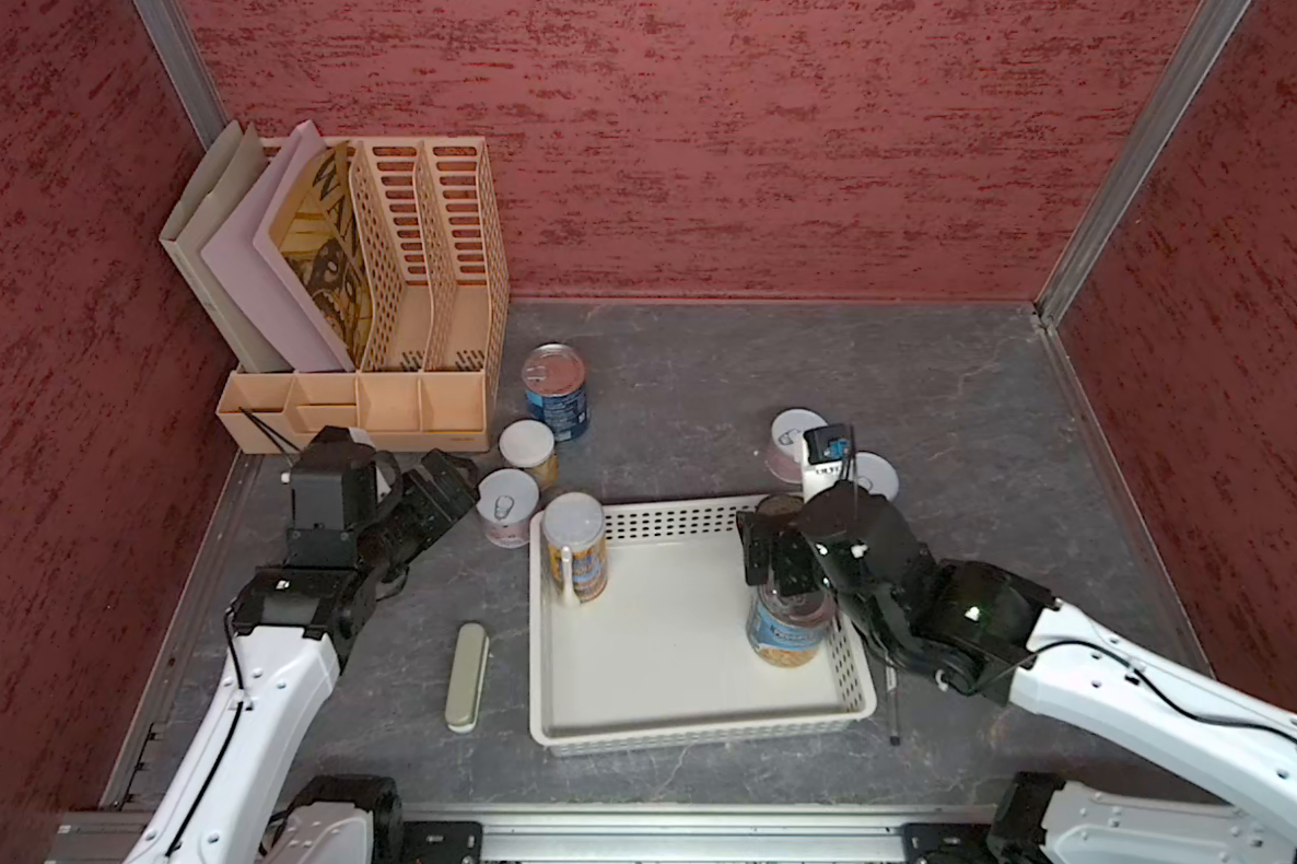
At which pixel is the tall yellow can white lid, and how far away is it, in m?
(573, 520), 0.834 m
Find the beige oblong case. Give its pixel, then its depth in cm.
(472, 643), 85.7 cm
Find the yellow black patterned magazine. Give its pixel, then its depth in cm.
(325, 238), 101.4 cm
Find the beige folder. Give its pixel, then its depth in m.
(238, 154), 0.966 m
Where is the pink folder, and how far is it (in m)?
(248, 255), 0.881 m
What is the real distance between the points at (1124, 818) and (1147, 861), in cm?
3.5
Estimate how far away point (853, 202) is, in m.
1.124
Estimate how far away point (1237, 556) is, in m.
0.890
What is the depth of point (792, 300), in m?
1.270
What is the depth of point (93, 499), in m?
0.819
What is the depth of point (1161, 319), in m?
1.018
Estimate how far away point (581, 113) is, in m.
1.015
